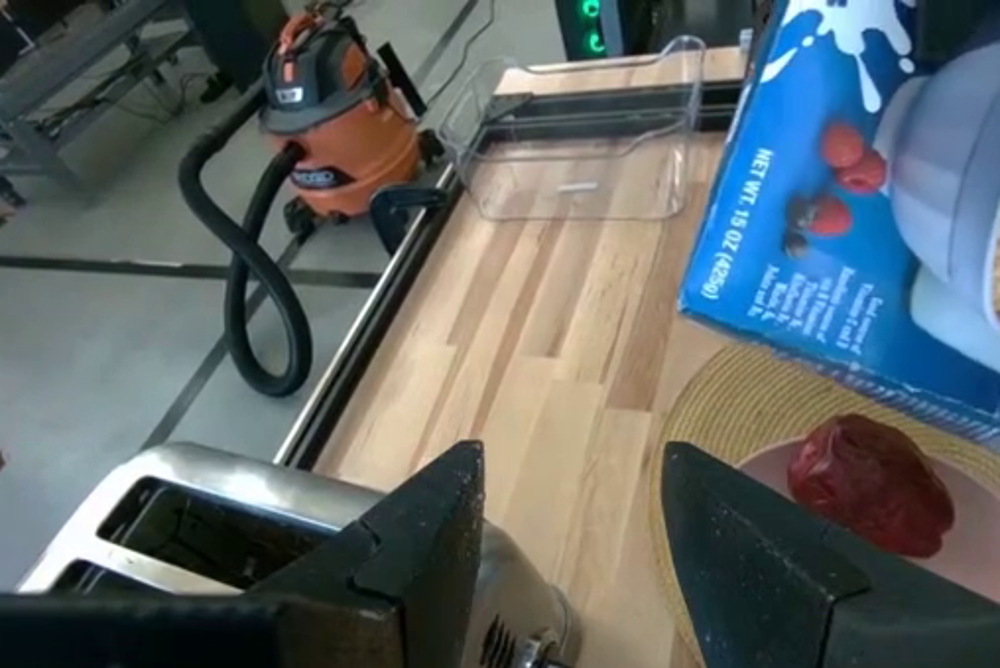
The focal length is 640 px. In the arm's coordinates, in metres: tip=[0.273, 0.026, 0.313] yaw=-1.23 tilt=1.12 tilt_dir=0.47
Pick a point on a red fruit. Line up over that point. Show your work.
Red fruit: at (871, 483)
Spot straight below the gripper: below the image
Offset right in the image ≈ 0.120 m
Offset up in the image ≈ 0.129 m
Image right, in the arm's axes = (cos(yaw), sin(yaw)) = (cos(-1.23), sin(-1.23)) = (0.334, -0.942)
Image up, in the arm's axes = (-sin(yaw), cos(yaw)) = (0.942, 0.334)
Move = offset right * image right + offset up * image up = 0.120 * (0.334, -0.942) + 0.129 * (0.942, 0.334) = (0.162, -0.070) m
Goal = tip + move = (0.273, 0.026) + (0.162, -0.070) = (0.435, -0.044) m
Length of the move = sqrt(0.162^2 + (-0.070)^2) = 0.176 m
Lined up before moving (within 0.02 m)? 0.176 >= 0.02, so no
